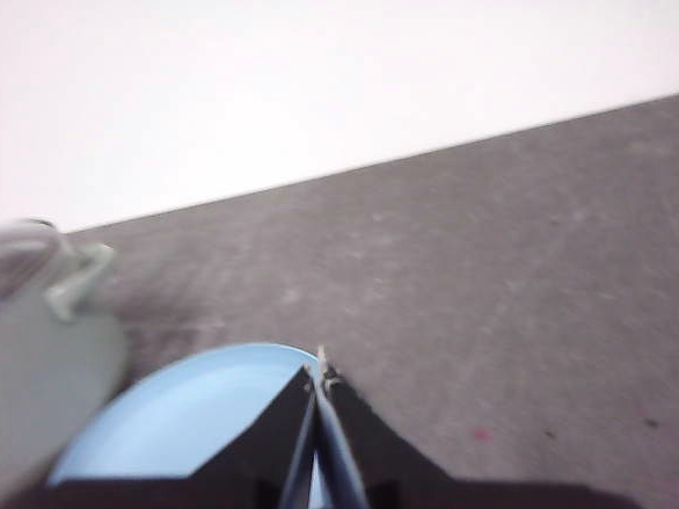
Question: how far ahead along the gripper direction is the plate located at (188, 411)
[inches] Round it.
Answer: 8 inches

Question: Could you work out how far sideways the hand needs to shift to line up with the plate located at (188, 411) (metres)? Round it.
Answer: left by 0.10 metres

